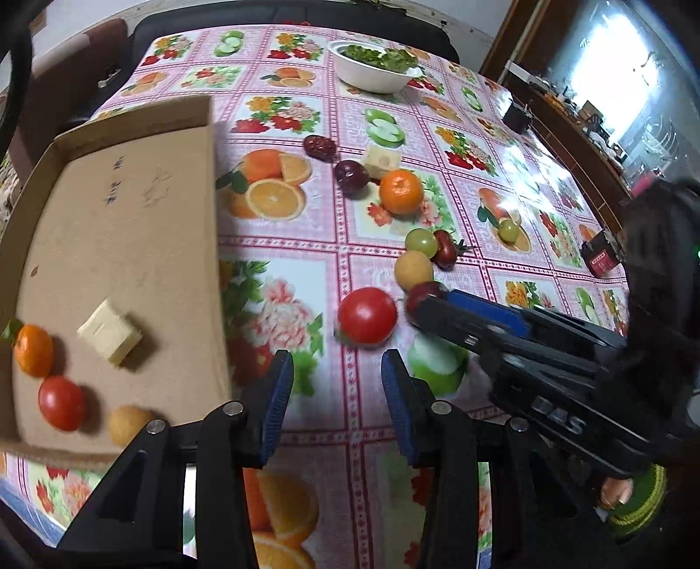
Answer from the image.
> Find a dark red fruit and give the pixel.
(320, 145)
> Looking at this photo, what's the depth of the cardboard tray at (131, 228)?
15.3 cm
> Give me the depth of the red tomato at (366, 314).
13.9 cm
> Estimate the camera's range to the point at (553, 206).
30.4 cm
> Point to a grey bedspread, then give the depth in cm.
Not in the image
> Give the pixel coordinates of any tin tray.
Tin tray not found
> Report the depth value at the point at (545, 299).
21.1 cm
